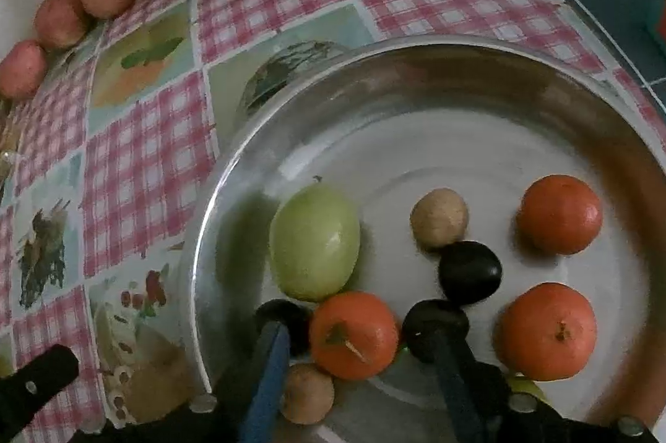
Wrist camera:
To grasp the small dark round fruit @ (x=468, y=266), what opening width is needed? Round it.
3 centimeters.
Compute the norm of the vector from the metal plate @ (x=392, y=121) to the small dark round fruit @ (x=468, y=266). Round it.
9 centimeters.
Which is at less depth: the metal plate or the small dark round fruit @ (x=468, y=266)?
The small dark round fruit.
